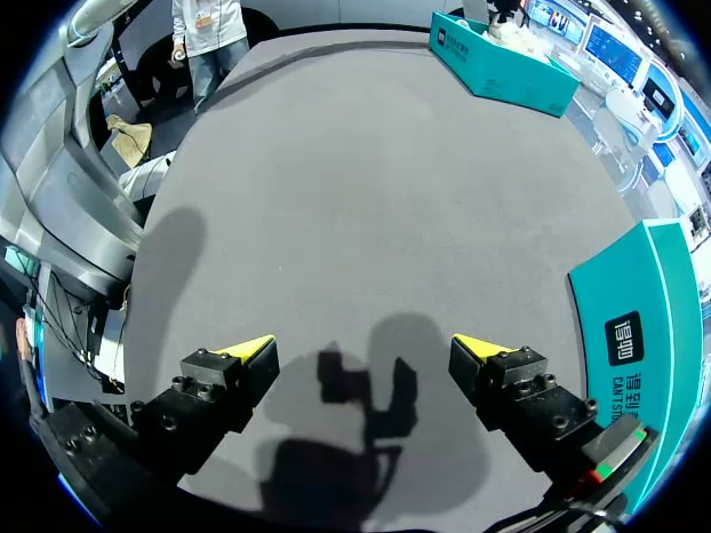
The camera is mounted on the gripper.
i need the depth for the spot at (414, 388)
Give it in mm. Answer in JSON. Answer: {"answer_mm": 199}
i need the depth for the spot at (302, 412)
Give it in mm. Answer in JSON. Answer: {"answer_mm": 193}
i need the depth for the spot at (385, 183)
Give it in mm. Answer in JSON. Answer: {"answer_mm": 284}
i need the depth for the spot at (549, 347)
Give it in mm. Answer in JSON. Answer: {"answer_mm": 199}
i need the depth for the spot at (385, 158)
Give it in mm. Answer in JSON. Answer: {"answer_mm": 302}
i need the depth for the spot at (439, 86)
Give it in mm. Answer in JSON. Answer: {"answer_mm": 391}
